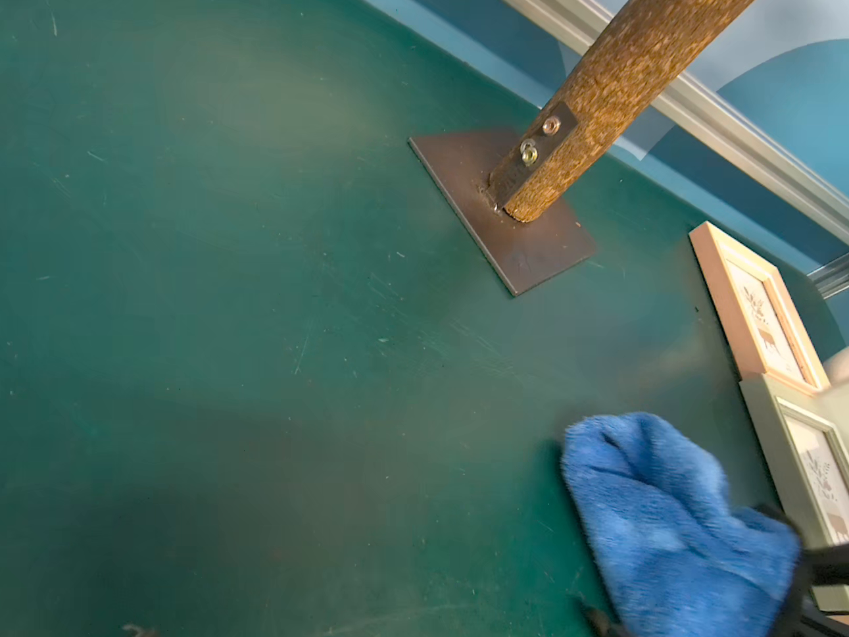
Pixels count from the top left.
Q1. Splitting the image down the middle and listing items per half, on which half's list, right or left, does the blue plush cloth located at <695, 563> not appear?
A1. left

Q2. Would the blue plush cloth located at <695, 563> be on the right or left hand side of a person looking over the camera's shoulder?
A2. right

